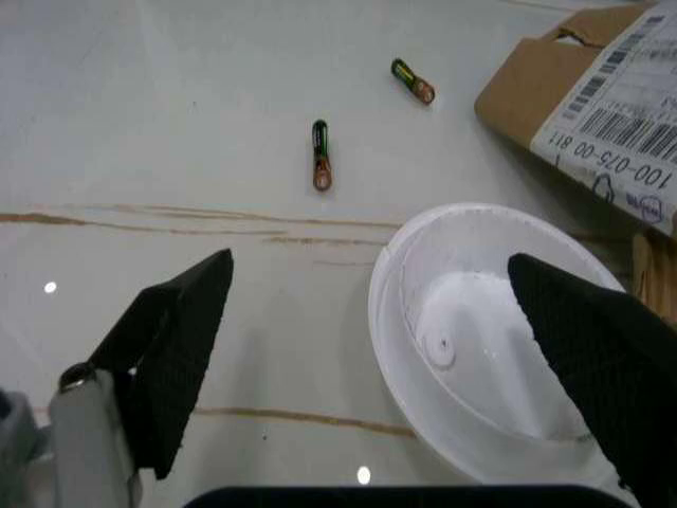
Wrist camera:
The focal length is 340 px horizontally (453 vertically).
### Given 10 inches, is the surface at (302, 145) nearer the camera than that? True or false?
True.

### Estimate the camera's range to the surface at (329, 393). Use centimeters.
Approx. 11.8 centimeters.

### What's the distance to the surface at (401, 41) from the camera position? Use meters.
Approx. 0.289 meters.

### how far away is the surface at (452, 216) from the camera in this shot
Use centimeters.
Approx. 14.2 centimeters.

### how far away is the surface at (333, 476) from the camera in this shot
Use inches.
Approx. 4.1 inches.

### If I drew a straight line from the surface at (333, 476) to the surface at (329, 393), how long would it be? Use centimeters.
Approx. 2.1 centimeters.

